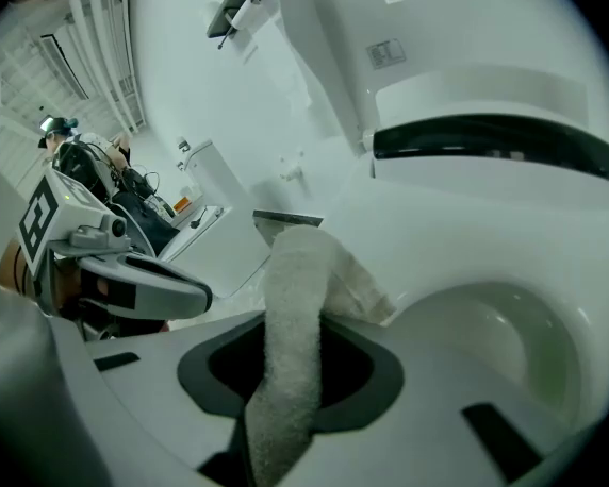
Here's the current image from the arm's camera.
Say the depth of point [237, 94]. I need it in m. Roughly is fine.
0.54 m.
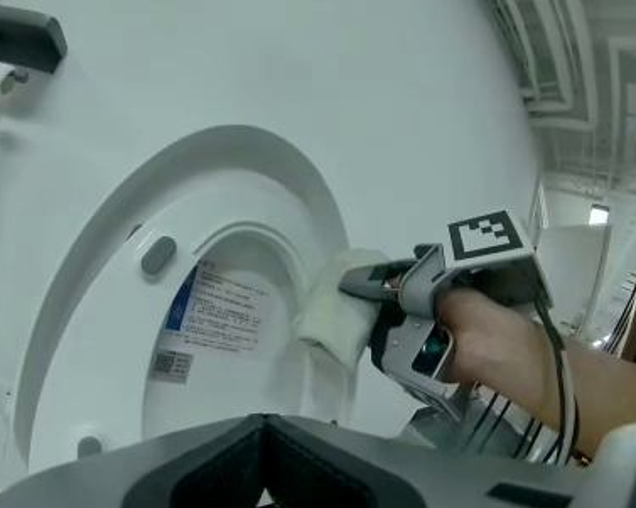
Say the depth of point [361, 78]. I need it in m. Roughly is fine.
0.59 m.
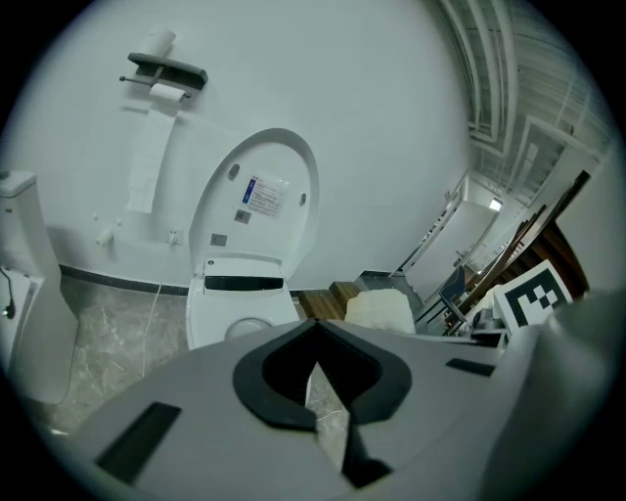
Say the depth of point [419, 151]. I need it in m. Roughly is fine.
0.85 m.
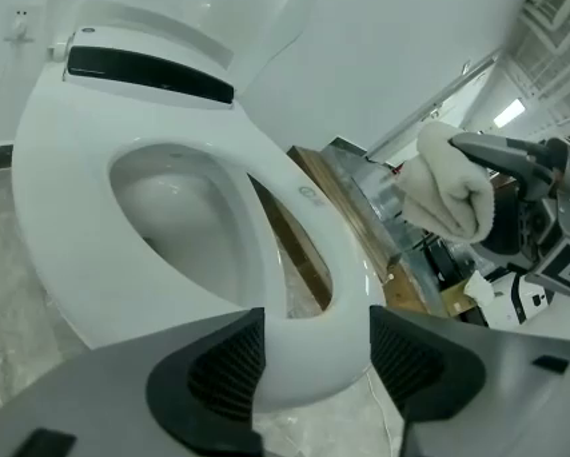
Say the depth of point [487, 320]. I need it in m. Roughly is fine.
1.41 m.
